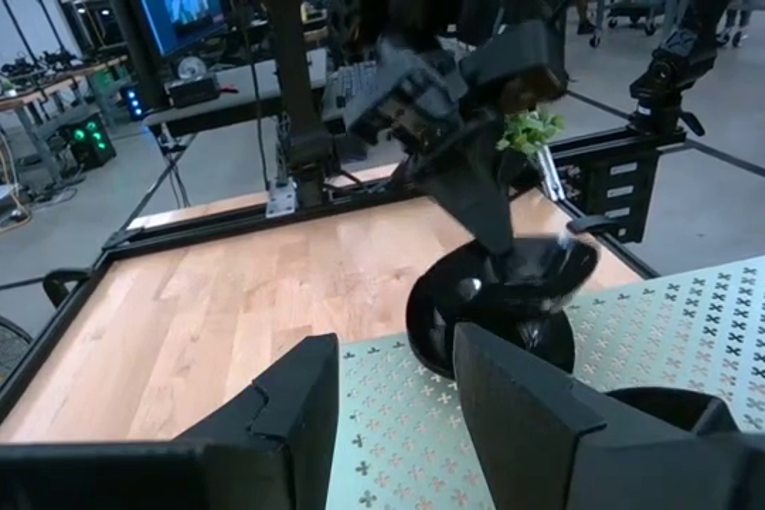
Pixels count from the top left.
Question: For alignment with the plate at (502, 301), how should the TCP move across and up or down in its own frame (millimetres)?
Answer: right by 65 millimetres / down by 41 millimetres

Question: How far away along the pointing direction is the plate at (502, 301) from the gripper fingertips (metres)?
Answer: 0.110 metres

